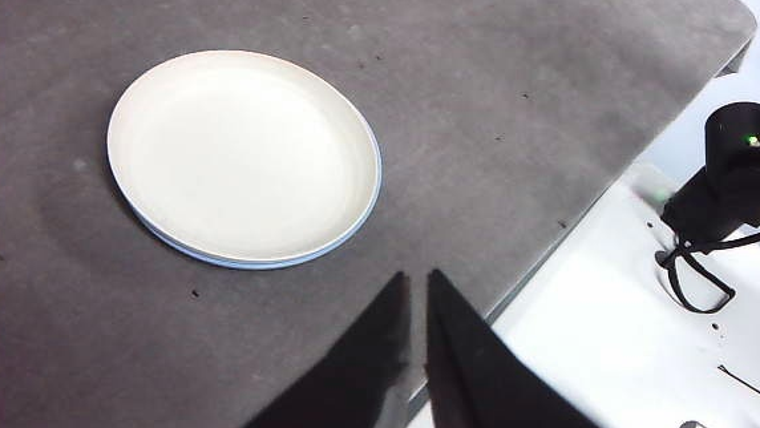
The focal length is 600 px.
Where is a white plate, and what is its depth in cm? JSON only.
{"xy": [238, 154], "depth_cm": 48.8}
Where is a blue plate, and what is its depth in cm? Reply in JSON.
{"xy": [328, 245], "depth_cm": 45.7}
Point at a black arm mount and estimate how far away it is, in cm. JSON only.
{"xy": [747, 178], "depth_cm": 50.3}
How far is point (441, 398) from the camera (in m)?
0.099
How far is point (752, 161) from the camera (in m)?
0.498
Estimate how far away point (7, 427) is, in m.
0.337
